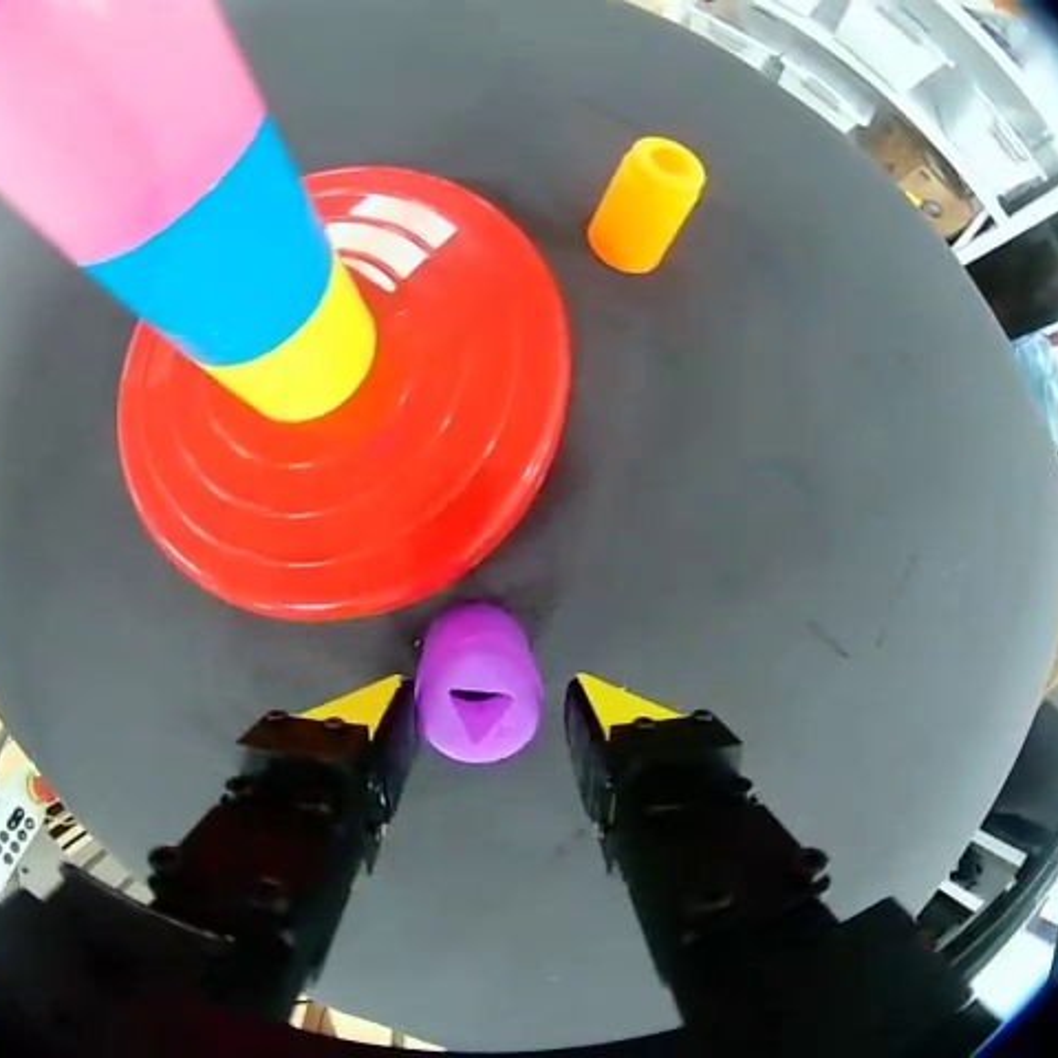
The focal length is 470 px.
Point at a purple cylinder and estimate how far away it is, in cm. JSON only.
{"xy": [477, 688], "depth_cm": 10.2}
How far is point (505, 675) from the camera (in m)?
0.103
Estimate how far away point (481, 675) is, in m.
0.102
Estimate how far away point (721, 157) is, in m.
0.172
